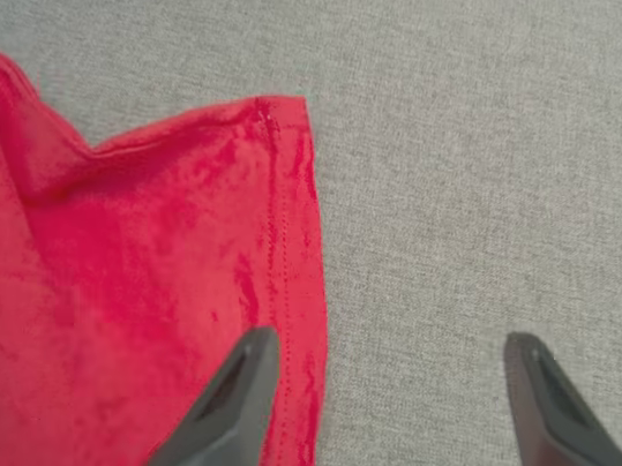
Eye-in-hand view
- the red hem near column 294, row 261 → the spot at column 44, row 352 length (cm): 8
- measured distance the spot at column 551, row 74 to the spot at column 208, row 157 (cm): 16
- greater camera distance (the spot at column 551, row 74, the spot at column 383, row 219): spot at column 551, row 74
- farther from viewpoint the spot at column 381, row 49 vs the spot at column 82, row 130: spot at column 381, row 49
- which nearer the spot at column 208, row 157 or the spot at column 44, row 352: spot at column 44, row 352
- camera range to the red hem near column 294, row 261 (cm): 19
